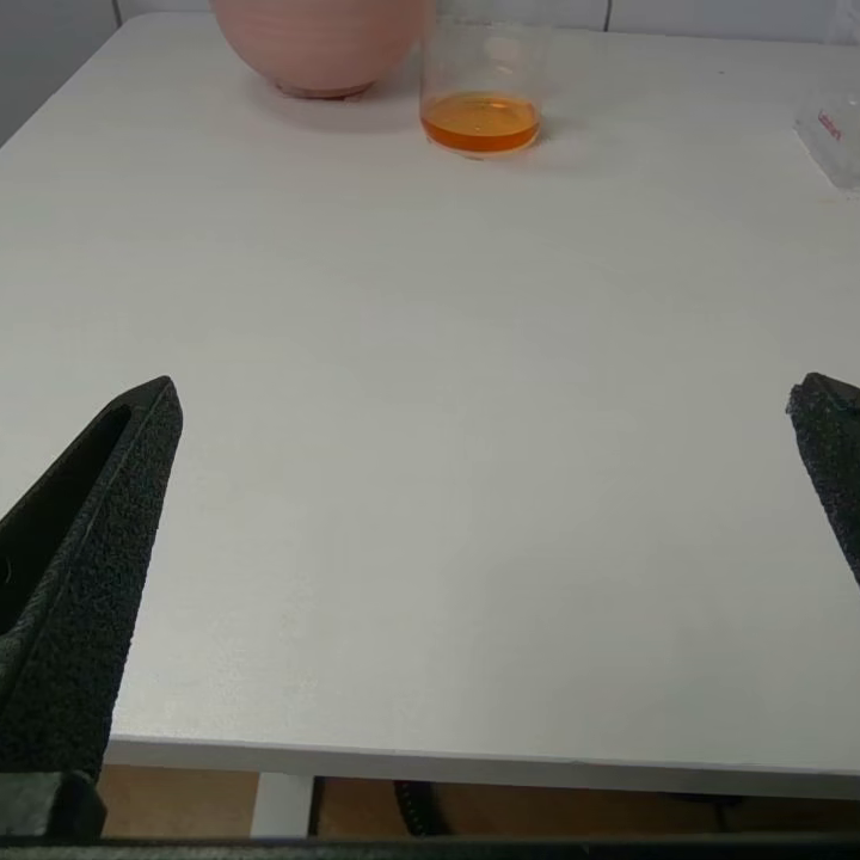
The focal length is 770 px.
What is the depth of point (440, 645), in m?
0.231
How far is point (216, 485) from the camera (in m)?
0.273
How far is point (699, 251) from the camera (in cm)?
38.8
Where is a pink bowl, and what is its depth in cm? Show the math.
Pixel: (321, 45)
Edge pixels: (234, 49), (409, 49)
Size in pixels = 409 - 234 = 175 px
Real size ≈ 10.9 cm
Distance from the camera = focal length * real size / size in pixels = 770 * 10.9 / 175 = 48.0 cm
